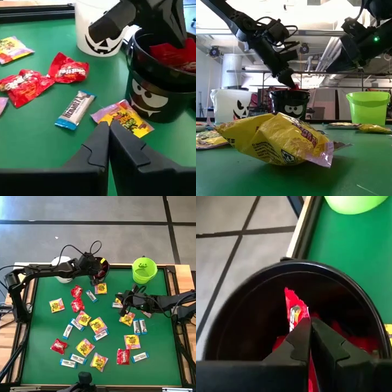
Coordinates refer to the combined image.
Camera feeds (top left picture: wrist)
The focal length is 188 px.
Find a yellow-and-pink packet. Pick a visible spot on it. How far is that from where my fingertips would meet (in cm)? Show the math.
Where the fingertips would meet: at (111, 129), depth ≈ 10.9 cm
Yellow-and-pink packet: at (123, 116), depth ≈ 30.6 cm
Ahead = object depth - fingertip depth = 30.6 - 10.9 = 19.7 cm
Right of the fingertips ≈ 4.0 cm
Down from the fingertips ≈ 1.2 cm
Distance = √(ahead² + right² + down²) = √(19.7² + 4.0² + 1.2²) = 20.1 cm
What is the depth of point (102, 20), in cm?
18.7
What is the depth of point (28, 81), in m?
0.33
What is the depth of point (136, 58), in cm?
27.4
